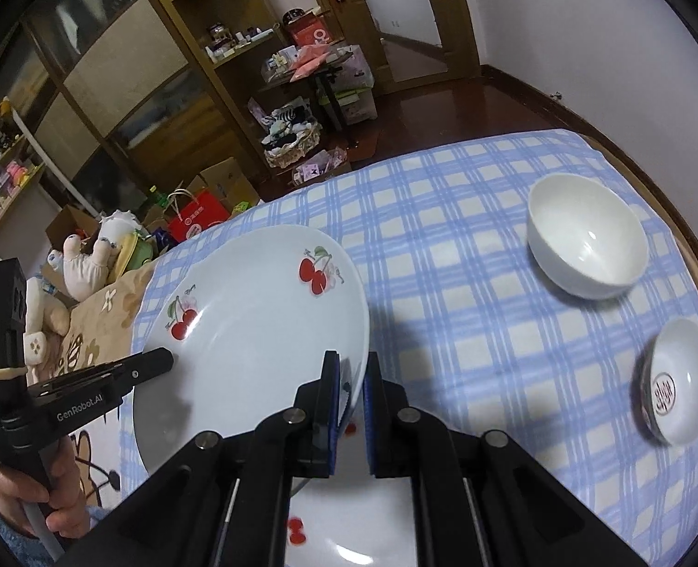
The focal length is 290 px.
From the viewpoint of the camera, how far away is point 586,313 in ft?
0.643

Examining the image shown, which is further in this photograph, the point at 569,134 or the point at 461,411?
the point at 569,134

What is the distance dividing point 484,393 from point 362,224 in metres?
0.247

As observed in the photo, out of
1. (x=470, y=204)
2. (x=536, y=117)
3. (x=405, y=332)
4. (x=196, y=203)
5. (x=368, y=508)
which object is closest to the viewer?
(x=368, y=508)

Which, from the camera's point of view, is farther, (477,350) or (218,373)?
(477,350)

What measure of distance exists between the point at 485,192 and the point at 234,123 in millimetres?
1236

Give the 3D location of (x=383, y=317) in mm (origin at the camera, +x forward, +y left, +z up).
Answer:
(275, -34, -33)

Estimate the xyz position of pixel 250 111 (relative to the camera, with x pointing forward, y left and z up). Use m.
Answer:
(1.172, 0.489, 0.861)

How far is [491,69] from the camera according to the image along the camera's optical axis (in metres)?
1.351

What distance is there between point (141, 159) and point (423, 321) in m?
1.709

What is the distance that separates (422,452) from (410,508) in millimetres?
180

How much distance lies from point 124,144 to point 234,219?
1352mm

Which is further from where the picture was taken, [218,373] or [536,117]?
[536,117]

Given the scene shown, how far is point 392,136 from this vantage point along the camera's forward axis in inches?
50.64

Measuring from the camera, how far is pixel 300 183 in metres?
1.126

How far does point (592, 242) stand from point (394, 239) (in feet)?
0.770

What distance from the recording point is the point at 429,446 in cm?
6.3

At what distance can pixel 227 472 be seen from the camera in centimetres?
6.2

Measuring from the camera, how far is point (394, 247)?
1.050 ft

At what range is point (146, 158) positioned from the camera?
118.1 cm

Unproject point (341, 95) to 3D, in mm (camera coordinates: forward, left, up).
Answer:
(1242, 41, 969)

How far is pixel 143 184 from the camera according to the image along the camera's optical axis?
1.251 meters

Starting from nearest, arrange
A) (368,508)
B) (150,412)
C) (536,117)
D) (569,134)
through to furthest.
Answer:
(150,412) < (368,508) < (569,134) < (536,117)
